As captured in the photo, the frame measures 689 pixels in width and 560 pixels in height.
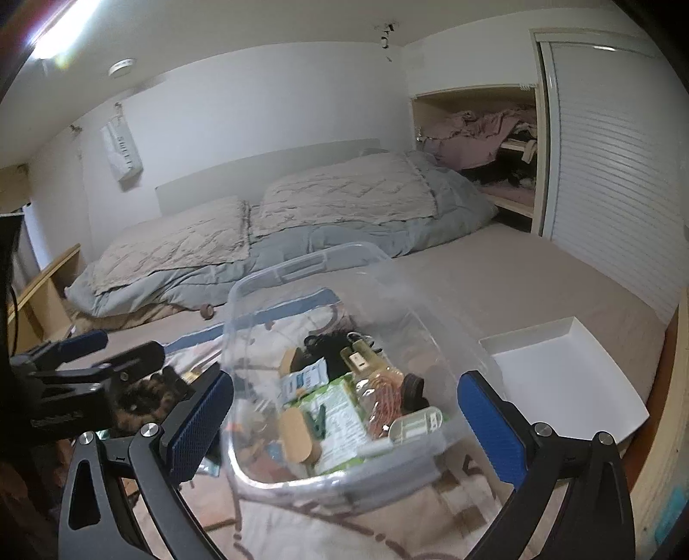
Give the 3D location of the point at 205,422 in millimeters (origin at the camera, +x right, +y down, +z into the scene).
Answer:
(-52, 47, 79)

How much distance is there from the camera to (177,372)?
49.9 cm

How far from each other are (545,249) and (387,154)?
0.777 metres

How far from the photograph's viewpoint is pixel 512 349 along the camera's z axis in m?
0.471

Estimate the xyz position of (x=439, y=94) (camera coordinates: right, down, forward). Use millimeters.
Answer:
(467, -1010, 996)

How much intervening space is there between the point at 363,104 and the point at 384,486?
148.5 centimetres

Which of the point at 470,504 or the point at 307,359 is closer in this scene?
the point at 470,504

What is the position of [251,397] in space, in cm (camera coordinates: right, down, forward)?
(-17.6, 18.8, 44.1)

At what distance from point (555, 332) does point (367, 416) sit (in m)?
0.459

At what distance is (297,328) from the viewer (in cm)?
59.0

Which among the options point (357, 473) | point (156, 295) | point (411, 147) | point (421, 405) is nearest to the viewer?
point (357, 473)

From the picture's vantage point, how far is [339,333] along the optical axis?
0.537 metres

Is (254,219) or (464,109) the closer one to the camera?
(254,219)

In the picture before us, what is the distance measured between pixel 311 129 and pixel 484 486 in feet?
4.613

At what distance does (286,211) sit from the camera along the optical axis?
0.880 meters

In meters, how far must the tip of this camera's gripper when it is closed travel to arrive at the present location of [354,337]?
0.393

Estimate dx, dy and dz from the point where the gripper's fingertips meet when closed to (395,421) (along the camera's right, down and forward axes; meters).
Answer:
(0.056, 0.112, 0.154)

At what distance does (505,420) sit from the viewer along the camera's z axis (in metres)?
0.071

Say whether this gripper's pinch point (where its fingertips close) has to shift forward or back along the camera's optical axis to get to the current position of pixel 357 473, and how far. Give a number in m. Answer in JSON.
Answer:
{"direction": "forward", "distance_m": 0.040}

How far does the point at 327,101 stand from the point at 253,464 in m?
1.416

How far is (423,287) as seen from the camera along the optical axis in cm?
71.3

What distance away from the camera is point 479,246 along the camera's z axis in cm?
86.1

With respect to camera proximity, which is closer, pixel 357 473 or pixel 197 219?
pixel 357 473

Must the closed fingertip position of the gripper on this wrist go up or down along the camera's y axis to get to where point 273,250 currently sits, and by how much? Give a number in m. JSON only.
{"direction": "up", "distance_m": 0.179}

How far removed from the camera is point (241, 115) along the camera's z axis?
94.4 cm

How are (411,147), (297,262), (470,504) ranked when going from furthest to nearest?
(411,147) > (297,262) > (470,504)

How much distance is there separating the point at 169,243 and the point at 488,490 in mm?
1060
